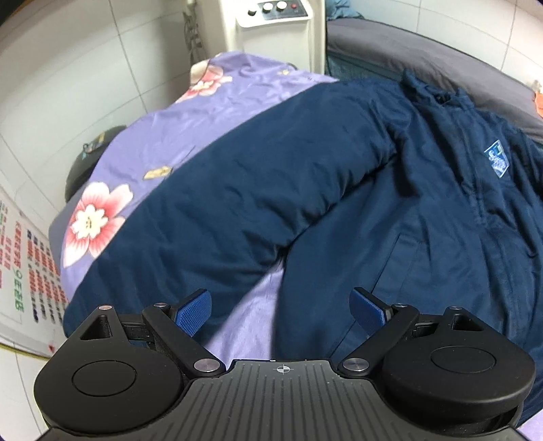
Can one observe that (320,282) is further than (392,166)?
No

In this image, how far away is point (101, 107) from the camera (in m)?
0.689

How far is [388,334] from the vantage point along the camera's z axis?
0.076 m

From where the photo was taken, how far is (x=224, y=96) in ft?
1.552

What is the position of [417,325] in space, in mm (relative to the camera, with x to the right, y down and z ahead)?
(54, 37, 84)

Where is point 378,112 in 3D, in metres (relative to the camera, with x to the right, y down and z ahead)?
(0.145, -0.177, 0.327)

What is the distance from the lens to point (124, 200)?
325mm

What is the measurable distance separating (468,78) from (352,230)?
2.914 feet

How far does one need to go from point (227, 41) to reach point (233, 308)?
64.3 cm

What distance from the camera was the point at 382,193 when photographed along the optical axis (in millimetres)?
282

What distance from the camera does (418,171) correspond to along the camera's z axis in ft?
0.927

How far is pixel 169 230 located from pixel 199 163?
0.086 meters

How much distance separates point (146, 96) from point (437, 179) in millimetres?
1016

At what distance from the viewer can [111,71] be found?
24.36 inches

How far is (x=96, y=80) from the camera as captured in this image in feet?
1.983

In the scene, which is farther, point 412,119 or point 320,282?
point 412,119

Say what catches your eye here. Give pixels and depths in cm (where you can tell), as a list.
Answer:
- large navy blue jacket (339, 189): 27.3 cm
- purple flowered sheet (163, 142): 40.1 cm
- light blue logo (497, 162)
- poster (20, 265)
- white machine (281, 30): 53.6 cm
- grey bed (424, 58): 66.8 cm
